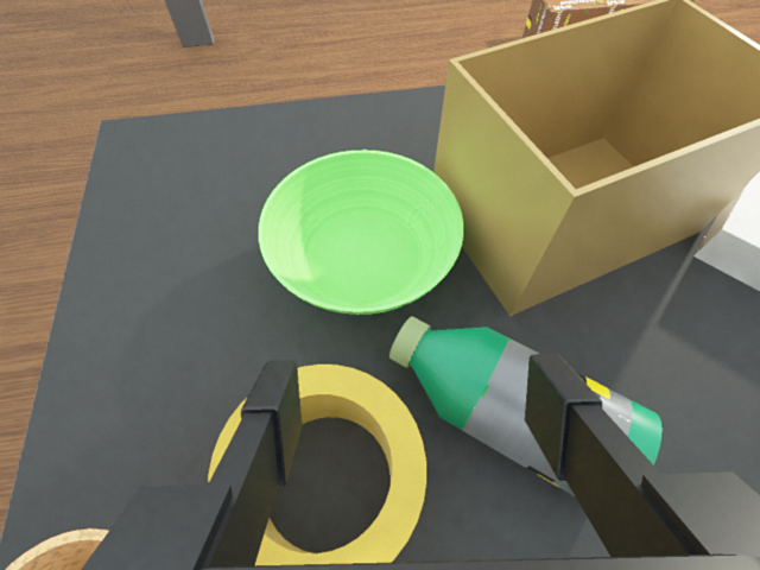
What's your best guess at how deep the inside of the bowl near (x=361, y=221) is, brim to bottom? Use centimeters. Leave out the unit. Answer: 4
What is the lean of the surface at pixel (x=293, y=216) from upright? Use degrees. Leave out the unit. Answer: 35
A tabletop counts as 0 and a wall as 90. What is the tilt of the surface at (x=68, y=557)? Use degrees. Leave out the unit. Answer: 89
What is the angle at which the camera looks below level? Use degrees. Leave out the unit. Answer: 59
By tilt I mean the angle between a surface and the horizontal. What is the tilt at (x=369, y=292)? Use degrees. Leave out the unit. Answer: 0
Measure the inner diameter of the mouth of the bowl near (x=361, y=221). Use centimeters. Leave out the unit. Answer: 14
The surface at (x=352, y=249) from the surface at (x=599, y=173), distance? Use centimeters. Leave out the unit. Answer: 23
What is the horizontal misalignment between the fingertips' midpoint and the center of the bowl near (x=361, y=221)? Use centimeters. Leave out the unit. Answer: 16
